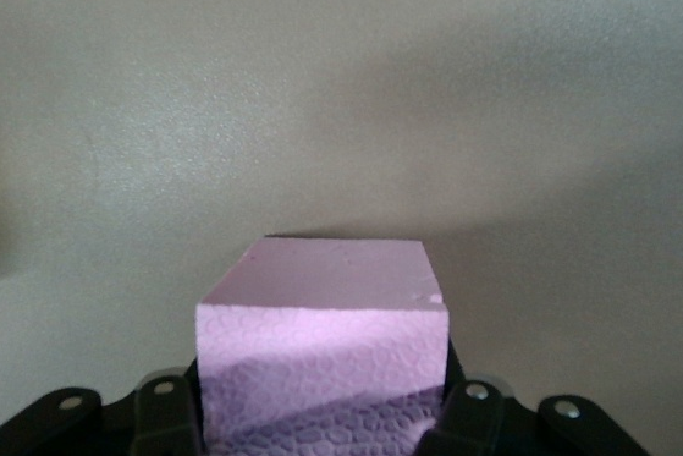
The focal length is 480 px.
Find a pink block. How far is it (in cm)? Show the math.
Location: (323, 334)
Opposite edges: (198, 353), (446, 353)
Span in pixels = 446 − 198 = 248 px
Actual span ≈ 6.0 cm
Depth = focal length × actual span ÷ span in pixels = 480 × 6.0 ÷ 248 = 11.6 cm
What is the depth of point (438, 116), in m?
0.166
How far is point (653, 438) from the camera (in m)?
0.180
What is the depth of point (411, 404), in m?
0.114
